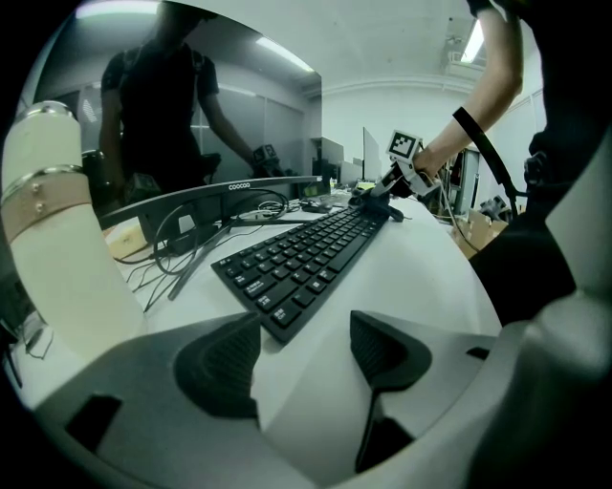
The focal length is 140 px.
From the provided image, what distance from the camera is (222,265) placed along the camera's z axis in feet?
0.49

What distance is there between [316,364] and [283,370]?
0.074ft

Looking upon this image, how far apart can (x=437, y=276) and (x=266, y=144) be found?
386mm

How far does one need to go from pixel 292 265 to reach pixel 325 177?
764 millimetres

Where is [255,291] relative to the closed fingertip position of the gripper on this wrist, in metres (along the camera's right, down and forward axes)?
(-0.054, -0.010, 0.012)

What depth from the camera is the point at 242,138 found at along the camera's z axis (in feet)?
0.72

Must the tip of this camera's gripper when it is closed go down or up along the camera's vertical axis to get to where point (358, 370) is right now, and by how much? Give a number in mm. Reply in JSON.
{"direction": "down", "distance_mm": 32}

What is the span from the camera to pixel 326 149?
1.00 meters

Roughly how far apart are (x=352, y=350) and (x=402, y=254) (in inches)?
7.52

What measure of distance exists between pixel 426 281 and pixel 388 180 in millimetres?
273

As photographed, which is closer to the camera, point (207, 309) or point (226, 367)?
point (226, 367)

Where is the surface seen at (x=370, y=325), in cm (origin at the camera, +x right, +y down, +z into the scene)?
(3.1, 3.9, 6.1)

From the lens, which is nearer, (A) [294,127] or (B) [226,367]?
(B) [226,367]

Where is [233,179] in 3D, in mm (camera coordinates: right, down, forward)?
(-130, -115, 229)

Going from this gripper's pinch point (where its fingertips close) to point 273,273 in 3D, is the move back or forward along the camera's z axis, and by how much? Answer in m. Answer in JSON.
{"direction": "forward", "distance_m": 0.033}

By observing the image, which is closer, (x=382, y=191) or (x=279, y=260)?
(x=279, y=260)

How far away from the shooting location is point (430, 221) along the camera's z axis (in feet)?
1.30

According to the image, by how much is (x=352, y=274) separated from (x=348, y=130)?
3498 mm

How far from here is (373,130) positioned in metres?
2.33

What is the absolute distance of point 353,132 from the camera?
2.51m

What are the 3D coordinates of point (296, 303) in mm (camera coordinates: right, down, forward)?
(-8, 51, 119)

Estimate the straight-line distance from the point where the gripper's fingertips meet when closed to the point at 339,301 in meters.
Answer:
0.04

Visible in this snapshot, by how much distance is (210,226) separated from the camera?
30.1 cm

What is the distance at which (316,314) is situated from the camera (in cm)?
12.1

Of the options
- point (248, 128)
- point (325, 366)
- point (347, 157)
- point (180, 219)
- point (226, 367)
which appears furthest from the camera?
point (347, 157)

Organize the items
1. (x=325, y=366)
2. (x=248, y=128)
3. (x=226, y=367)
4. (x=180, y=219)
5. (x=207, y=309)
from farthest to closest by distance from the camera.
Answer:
(x=180, y=219), (x=248, y=128), (x=207, y=309), (x=325, y=366), (x=226, y=367)

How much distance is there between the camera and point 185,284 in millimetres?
155
